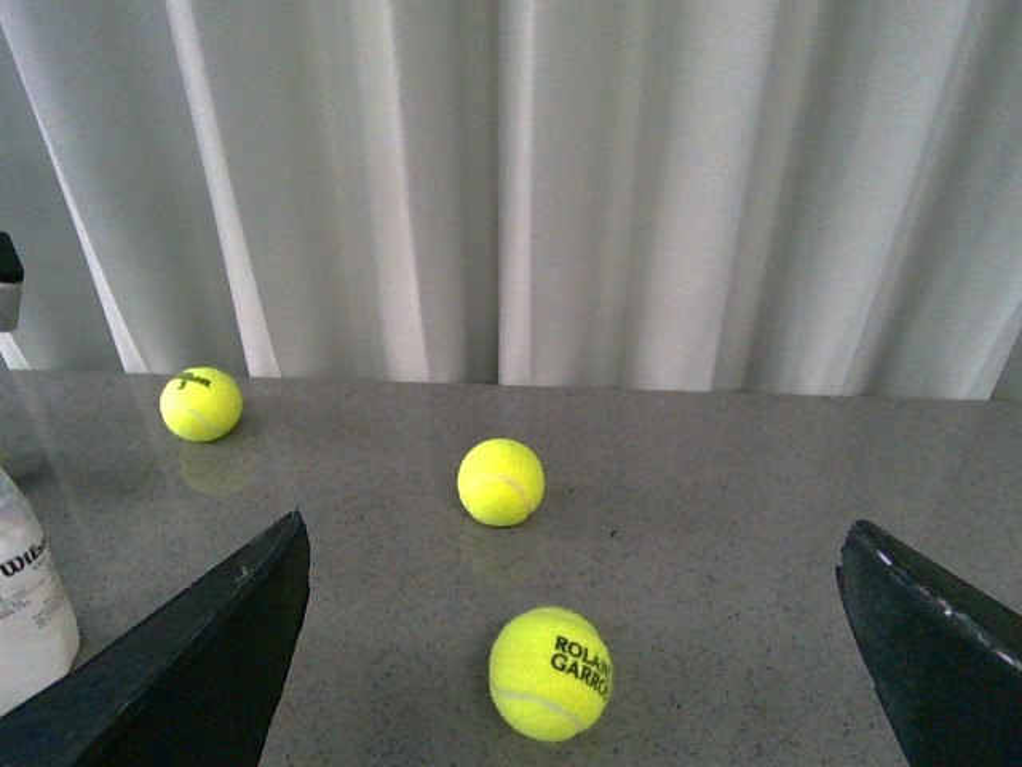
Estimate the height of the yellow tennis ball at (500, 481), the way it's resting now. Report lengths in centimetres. It's 6.5 cm tall.
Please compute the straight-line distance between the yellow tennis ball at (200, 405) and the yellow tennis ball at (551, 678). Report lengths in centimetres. I'd say 40.8 cm.
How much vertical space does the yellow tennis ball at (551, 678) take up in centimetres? Its top is 6.3 cm up.
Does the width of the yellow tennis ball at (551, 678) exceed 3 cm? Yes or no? yes
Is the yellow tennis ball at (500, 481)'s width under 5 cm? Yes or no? no
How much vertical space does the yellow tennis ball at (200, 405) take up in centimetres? Its top is 6.5 cm up.
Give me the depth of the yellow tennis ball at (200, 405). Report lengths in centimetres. I'd say 56.8 cm.
